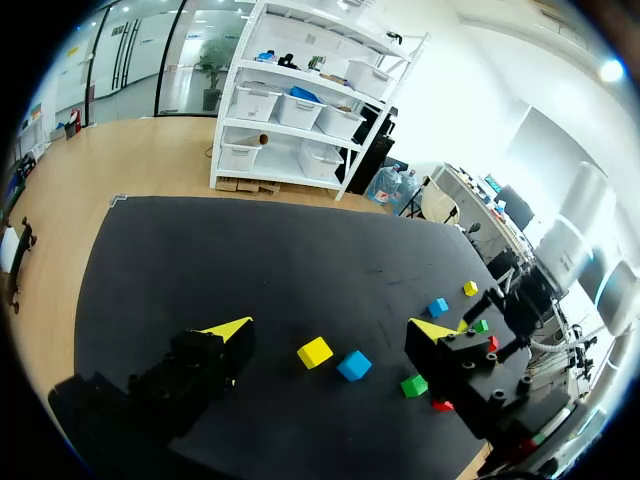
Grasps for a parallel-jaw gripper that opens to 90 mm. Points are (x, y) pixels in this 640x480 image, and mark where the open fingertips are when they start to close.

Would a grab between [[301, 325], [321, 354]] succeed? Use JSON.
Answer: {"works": false, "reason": "finger_hits_object"}

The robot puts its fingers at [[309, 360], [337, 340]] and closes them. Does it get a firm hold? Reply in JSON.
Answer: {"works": false, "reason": "finger_hits_object"}

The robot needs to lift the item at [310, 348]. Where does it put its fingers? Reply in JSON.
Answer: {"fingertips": [[303, 339], [323, 369]]}

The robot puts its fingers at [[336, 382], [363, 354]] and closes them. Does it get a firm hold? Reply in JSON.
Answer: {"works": true}

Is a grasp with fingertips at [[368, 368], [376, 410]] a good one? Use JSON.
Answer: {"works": false, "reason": "finger_hits_object"}

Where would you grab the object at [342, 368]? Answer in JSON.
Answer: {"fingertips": [[348, 345], [353, 390]]}

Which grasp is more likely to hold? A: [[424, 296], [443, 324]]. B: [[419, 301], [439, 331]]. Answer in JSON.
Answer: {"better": "A", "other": "misses"}

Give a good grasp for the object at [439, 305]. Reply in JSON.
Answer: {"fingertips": [[428, 299], [442, 319]]}

